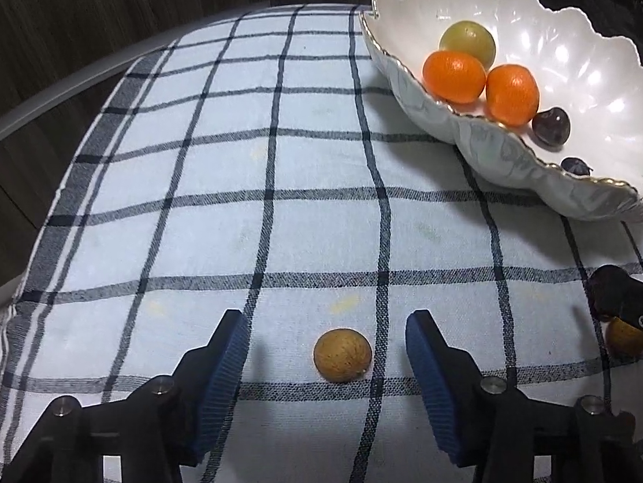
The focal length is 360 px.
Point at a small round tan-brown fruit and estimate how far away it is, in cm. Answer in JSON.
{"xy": [341, 351], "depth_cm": 13.1}
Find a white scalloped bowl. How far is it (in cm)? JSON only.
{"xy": [585, 59], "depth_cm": 25.2}
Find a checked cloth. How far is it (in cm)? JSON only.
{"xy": [255, 171], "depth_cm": 20.9}
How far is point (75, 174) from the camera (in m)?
0.203
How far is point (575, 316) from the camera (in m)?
0.151
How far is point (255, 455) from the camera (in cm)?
12.1
